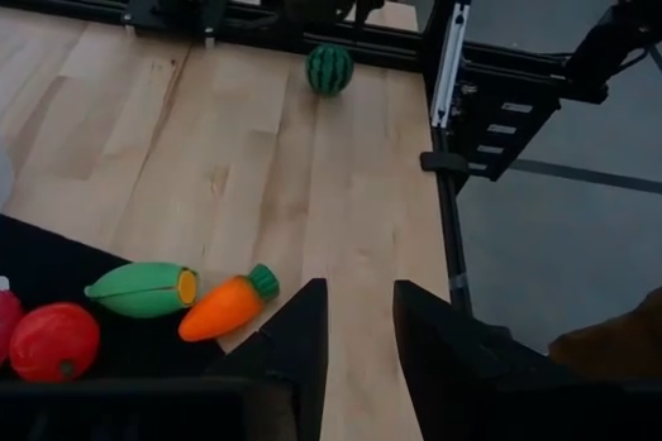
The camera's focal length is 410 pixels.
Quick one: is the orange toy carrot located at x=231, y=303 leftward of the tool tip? Yes
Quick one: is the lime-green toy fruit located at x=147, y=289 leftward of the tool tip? Yes
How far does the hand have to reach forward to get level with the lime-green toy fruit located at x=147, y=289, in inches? 7.5 in
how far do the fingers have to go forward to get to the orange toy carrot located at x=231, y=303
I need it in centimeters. 20.4 cm
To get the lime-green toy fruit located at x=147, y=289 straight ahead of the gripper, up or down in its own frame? Down
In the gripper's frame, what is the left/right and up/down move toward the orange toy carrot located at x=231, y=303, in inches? Left by 3.6 in / down by 4.7 in
